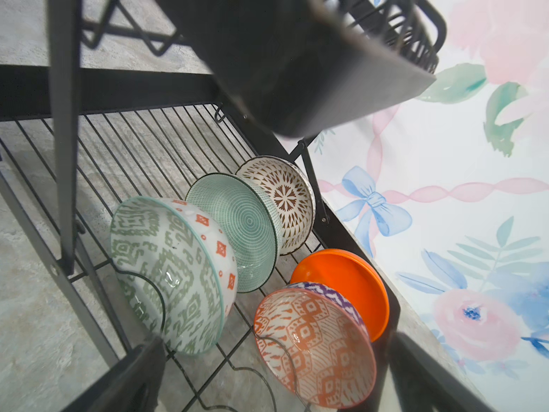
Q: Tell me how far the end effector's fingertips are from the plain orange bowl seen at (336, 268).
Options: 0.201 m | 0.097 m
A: 0.201 m
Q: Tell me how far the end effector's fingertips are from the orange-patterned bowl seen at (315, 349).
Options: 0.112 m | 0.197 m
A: 0.197 m
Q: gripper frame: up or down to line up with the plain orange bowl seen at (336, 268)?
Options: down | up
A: down
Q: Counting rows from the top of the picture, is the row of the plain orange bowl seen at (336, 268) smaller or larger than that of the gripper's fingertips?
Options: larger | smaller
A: smaller
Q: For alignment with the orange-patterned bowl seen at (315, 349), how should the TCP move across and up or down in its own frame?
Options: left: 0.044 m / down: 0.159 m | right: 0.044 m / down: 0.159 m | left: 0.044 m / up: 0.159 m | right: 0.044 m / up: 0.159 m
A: right: 0.044 m / down: 0.159 m
